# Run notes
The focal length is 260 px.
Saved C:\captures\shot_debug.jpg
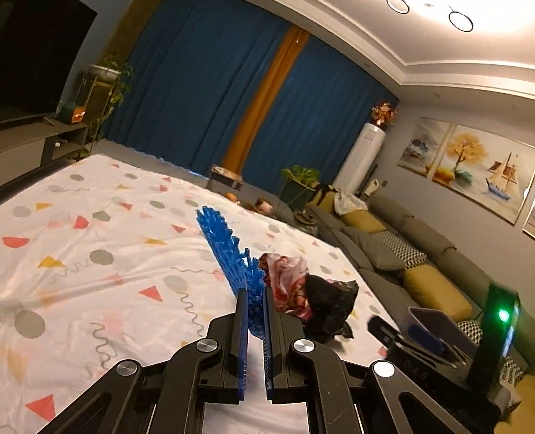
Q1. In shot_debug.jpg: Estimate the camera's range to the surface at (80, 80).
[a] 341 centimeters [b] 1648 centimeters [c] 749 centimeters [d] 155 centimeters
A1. d

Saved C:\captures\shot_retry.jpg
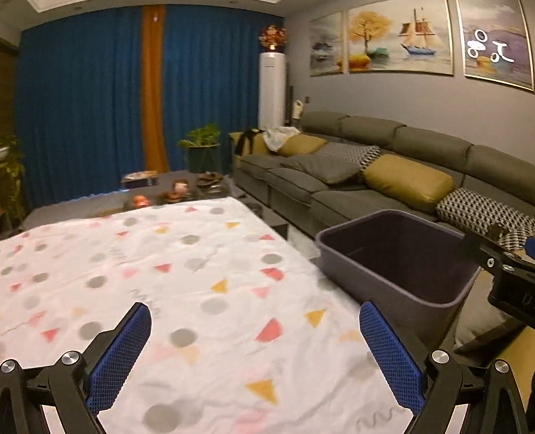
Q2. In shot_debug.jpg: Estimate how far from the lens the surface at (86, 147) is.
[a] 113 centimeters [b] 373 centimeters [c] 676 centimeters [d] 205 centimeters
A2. d

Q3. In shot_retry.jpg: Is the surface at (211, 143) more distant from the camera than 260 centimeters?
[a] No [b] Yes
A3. a

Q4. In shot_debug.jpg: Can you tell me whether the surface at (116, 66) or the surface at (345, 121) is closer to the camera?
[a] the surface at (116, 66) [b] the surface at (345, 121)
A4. a

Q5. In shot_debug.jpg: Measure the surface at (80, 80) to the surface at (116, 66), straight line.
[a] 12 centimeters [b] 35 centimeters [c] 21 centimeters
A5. b

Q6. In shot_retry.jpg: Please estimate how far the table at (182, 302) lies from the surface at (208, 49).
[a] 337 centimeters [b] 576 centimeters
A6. a

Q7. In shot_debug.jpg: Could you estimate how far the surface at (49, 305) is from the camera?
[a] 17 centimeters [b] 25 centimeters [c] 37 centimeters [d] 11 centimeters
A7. a

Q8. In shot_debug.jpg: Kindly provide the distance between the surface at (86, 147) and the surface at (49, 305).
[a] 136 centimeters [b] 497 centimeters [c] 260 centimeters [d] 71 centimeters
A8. c

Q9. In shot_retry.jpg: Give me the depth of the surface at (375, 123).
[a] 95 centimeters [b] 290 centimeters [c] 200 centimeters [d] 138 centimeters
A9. c

